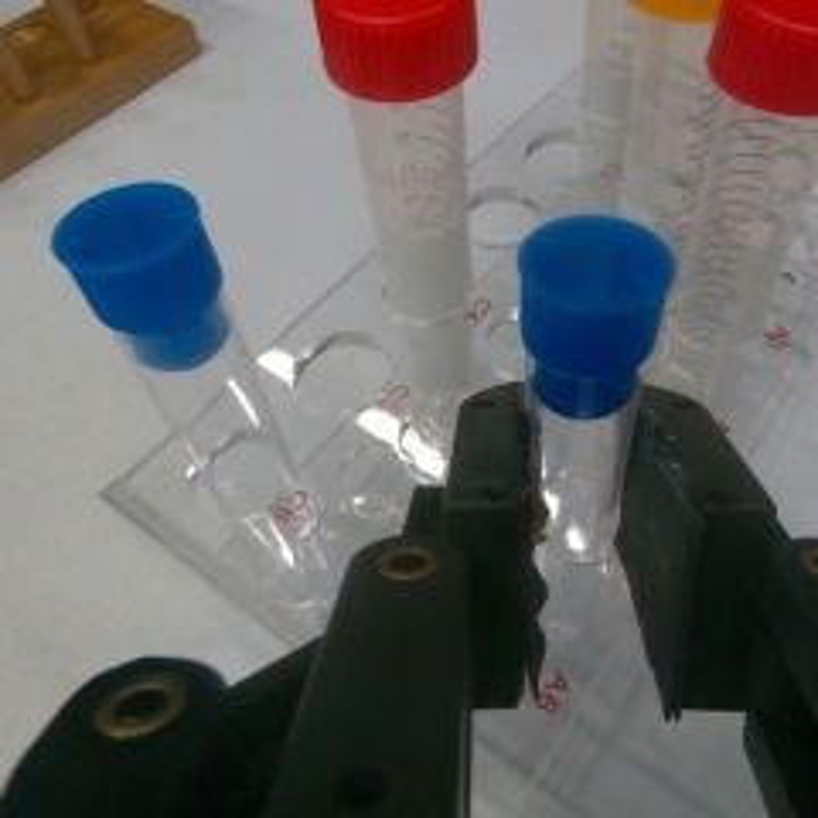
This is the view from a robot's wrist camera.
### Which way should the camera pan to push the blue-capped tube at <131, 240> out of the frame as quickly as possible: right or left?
right

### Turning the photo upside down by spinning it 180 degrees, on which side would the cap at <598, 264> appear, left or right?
left

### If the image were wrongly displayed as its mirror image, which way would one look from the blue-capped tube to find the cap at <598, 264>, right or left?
left

